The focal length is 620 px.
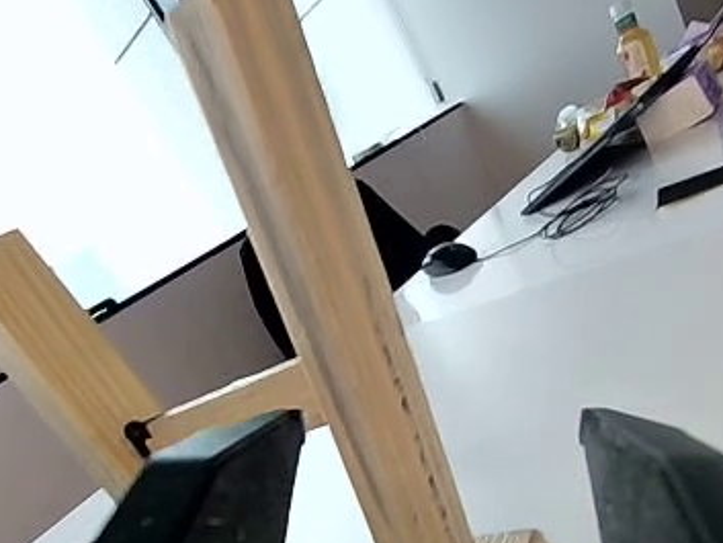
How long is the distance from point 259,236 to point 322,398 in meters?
0.047

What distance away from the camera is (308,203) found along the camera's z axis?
17.5cm

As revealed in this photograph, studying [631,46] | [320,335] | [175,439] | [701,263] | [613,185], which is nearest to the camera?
[320,335]

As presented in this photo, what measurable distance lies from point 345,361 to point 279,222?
4.0cm

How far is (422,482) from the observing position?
0.614 ft

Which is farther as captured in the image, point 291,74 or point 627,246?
point 627,246

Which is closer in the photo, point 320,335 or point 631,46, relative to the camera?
point 320,335

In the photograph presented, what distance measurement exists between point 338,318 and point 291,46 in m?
0.071

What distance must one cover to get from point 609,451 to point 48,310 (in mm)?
252

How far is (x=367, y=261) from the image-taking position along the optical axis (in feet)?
0.606

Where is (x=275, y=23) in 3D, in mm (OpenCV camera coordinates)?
(-20, -61, 179)

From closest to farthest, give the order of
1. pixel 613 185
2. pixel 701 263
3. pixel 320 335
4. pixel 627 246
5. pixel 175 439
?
pixel 320 335, pixel 175 439, pixel 701 263, pixel 627 246, pixel 613 185

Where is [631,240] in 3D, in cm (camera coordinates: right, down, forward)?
(25.6, -3.1, 57.7)

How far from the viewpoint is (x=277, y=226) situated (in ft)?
0.562

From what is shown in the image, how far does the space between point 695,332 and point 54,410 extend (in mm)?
336

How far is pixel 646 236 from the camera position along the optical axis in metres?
0.566

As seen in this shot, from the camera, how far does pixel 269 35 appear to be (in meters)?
0.177

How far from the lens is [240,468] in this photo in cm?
8.1

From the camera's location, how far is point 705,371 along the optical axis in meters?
0.308

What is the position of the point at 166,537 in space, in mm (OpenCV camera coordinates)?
(-21, 28, 65)

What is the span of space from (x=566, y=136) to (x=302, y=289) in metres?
1.257

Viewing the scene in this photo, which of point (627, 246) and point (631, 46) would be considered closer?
point (627, 246)

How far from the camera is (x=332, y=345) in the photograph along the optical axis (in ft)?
0.573
